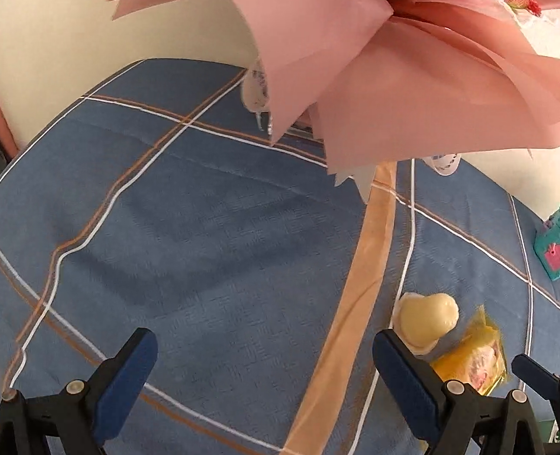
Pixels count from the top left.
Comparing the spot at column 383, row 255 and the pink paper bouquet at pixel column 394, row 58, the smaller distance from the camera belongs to the pink paper bouquet at pixel column 394, row 58.
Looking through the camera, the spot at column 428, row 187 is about twenty-six centimetres away.
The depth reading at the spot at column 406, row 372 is seven centimetres.
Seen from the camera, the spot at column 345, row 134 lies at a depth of fifteen centimetres.
